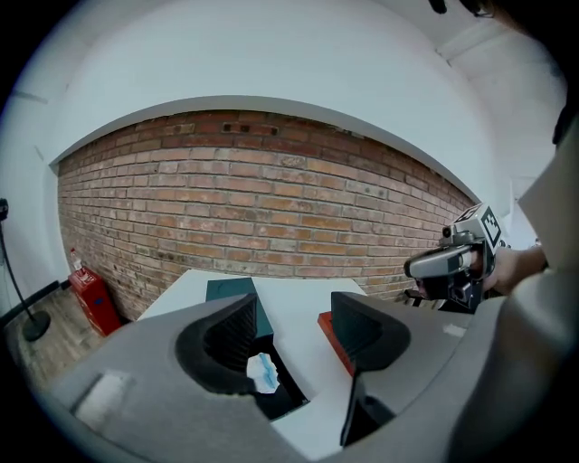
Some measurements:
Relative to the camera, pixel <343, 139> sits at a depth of 20.1 in.
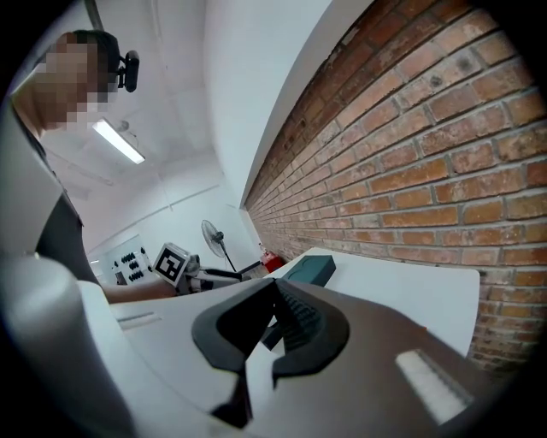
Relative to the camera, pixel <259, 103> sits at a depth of 17.3 in.
